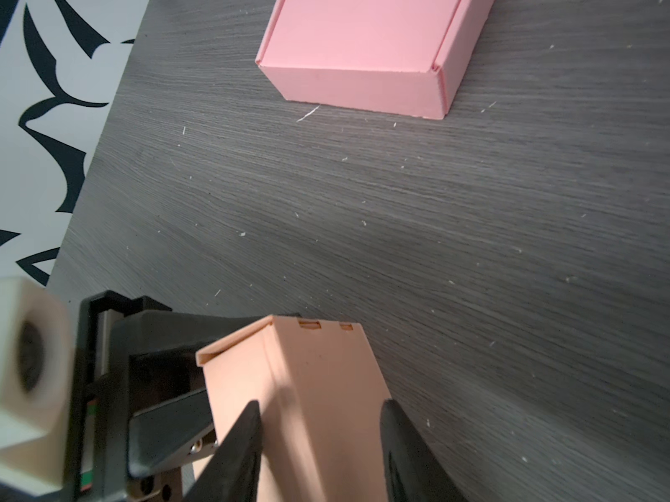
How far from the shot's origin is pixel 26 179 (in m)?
0.457

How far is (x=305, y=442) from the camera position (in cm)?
8.6

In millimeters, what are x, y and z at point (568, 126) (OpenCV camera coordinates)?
(125, -63, 158)

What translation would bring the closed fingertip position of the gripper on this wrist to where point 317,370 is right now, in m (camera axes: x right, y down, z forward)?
(-0.002, -0.008, 0.014)

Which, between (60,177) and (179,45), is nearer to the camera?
(179,45)

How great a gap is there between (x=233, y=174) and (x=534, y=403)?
28.4cm

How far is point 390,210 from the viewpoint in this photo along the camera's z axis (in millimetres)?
196

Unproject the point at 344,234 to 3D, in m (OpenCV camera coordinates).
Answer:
(0.006, -0.011, 0.209)

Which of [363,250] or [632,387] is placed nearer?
[632,387]

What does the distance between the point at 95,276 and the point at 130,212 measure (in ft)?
0.344

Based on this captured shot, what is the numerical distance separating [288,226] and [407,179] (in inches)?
3.99

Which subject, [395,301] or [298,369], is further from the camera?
[395,301]

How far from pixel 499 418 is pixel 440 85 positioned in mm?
172

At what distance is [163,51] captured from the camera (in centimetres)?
40.3

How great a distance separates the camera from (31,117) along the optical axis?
440 millimetres

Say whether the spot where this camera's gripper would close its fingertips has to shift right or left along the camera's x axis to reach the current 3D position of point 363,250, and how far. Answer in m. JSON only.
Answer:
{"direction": "right", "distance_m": 0.025}

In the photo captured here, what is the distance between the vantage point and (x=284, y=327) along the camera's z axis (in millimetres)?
106

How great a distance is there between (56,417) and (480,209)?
0.653 feet

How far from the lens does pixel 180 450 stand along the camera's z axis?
0.360 feet

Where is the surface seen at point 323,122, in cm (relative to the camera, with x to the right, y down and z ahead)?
(-1.1, -10.2, 23.9)

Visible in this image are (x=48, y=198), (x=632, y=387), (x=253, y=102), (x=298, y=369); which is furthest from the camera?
(x=48, y=198)

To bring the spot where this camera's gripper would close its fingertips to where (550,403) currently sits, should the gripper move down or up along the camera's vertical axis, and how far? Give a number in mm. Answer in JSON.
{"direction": "down", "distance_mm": 18}

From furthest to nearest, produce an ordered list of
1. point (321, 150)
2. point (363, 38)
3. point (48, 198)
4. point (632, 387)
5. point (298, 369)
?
1. point (48, 198)
2. point (321, 150)
3. point (363, 38)
4. point (632, 387)
5. point (298, 369)

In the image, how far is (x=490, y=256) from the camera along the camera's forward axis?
163 mm

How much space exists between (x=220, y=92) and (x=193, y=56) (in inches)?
3.78

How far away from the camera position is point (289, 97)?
255 millimetres

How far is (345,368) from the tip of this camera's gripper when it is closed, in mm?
31
